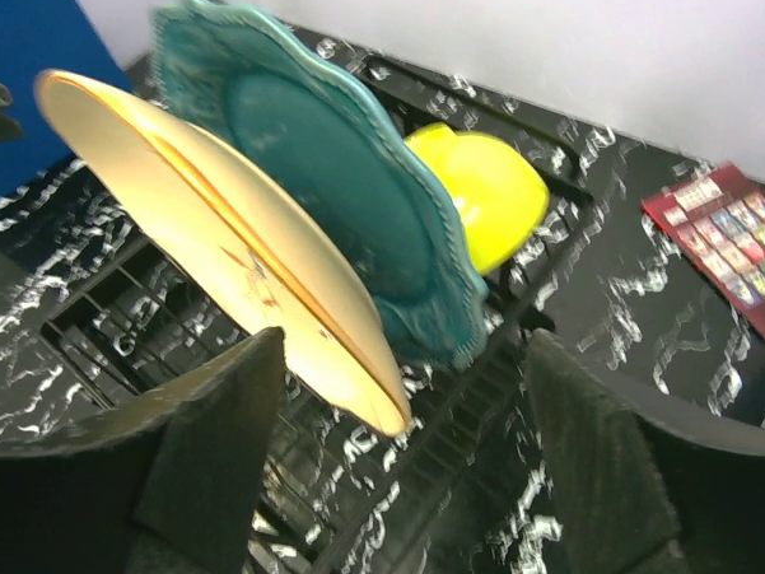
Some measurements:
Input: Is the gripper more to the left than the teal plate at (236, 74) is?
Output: no
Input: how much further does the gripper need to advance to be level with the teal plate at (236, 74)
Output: The teal plate at (236, 74): 4.8 inches.
